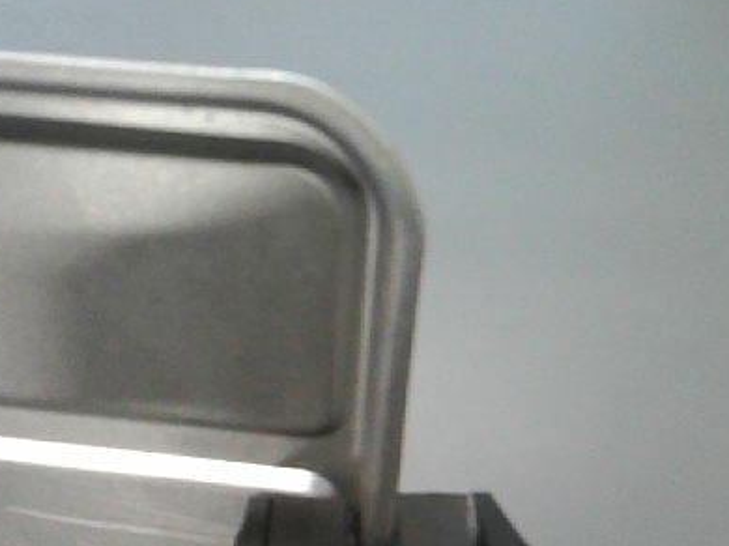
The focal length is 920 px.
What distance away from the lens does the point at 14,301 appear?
122 mm

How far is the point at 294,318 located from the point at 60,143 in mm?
37

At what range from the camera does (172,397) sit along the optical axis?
0.122 m

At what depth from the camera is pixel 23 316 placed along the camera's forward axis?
0.122 meters

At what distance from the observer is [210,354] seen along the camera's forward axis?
11.9 centimetres

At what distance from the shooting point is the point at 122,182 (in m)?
0.116

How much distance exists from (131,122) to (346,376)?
0.041 metres

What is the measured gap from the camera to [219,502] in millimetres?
121

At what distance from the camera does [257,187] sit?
0.374ft

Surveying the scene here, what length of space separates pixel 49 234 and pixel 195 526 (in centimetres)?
4.3

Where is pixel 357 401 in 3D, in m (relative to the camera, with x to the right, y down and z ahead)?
(-0.001, 0.016, 0.117)

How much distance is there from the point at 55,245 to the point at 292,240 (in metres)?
0.031

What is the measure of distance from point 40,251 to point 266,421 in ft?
0.121

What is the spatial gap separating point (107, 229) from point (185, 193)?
0.038ft

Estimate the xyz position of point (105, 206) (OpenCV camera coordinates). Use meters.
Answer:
(-0.033, -0.008, 0.117)

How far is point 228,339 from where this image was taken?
0.118 metres

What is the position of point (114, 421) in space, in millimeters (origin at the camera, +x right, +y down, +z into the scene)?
(-34, 20, 124)

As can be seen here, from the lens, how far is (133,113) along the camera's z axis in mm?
111
